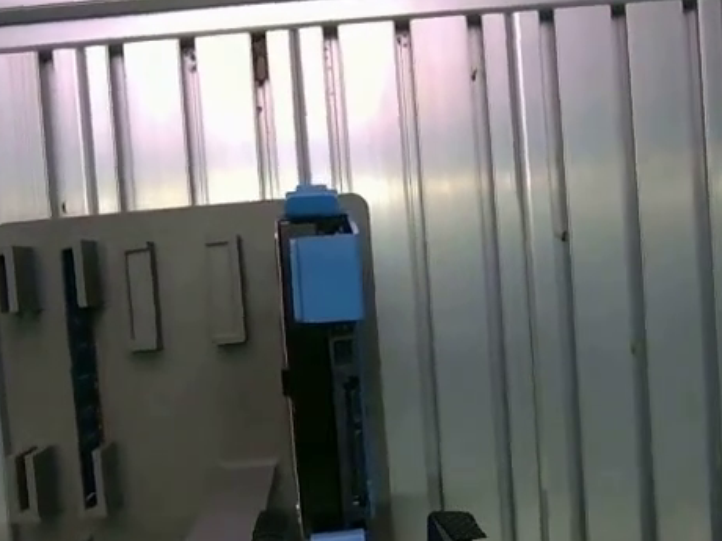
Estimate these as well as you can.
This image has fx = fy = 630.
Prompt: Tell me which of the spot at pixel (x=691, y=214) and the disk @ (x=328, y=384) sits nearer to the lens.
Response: the disk @ (x=328, y=384)

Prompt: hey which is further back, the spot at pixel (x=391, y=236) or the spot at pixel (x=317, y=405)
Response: the spot at pixel (x=391, y=236)

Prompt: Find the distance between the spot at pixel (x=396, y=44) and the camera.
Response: 35.9 centimetres

